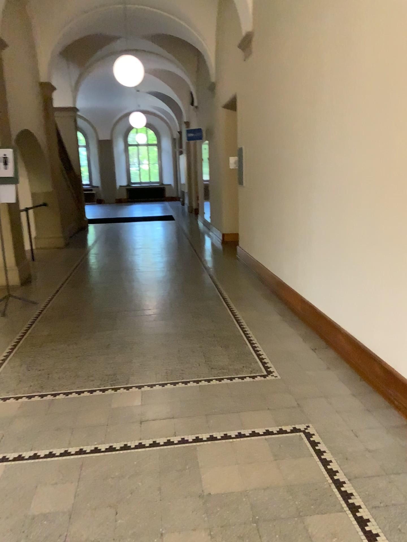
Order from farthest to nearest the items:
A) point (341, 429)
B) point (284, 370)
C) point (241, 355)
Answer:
1. point (241, 355)
2. point (284, 370)
3. point (341, 429)

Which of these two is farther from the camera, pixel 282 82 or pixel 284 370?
pixel 282 82

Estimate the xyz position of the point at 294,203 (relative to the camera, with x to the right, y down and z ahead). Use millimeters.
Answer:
(952, -640, 4668)

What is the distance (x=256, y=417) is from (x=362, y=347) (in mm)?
1029

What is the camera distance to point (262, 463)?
2.31m

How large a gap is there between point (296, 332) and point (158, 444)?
2042 mm

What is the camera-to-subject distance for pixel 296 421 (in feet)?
8.78

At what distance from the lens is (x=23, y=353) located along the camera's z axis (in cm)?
384

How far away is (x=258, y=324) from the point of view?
14.5 ft

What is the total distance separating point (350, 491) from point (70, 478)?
4.44 ft

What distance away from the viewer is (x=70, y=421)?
2.77 m

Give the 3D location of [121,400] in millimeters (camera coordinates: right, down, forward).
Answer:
(-545, 901, 3006)

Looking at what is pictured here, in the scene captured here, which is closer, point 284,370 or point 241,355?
point 284,370

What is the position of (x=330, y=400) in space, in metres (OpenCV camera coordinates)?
(0.82, 0.87, 2.90)

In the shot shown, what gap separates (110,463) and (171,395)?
75cm

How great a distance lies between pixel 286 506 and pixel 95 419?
4.23 ft

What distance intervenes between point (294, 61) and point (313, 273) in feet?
6.88

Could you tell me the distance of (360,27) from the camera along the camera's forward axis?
10.0 feet

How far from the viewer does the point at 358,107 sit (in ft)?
10.3

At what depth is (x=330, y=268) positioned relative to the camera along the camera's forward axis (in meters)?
3.82

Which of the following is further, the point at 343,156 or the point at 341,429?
the point at 343,156

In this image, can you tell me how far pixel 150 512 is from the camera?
2002 mm

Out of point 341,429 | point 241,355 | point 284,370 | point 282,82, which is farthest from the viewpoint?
point 282,82
